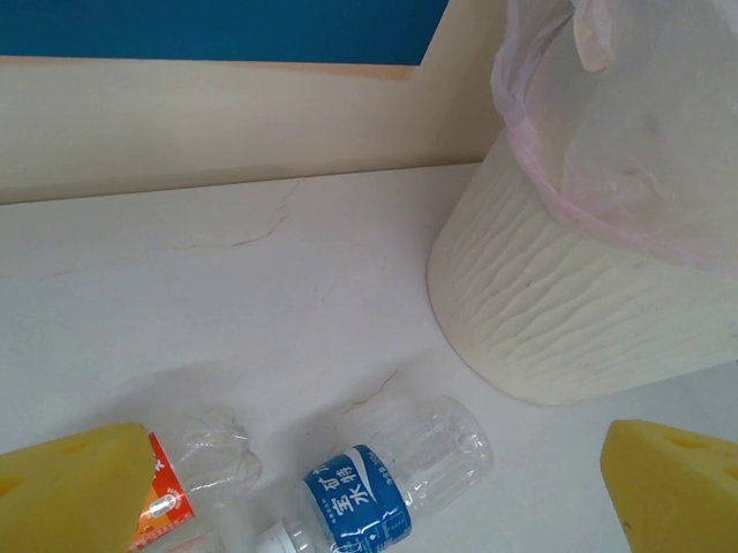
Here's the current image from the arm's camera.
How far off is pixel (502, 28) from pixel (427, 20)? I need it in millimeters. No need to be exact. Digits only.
78
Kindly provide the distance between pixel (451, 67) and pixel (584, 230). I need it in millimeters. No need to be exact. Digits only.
223
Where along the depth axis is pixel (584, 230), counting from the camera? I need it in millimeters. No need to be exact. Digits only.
263
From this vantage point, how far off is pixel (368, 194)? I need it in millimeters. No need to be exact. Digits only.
472
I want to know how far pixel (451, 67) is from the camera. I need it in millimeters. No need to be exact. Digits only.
407
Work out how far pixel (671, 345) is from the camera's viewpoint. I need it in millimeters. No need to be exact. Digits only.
275
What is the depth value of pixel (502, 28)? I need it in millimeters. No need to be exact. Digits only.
387
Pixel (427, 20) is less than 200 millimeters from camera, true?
Nope.
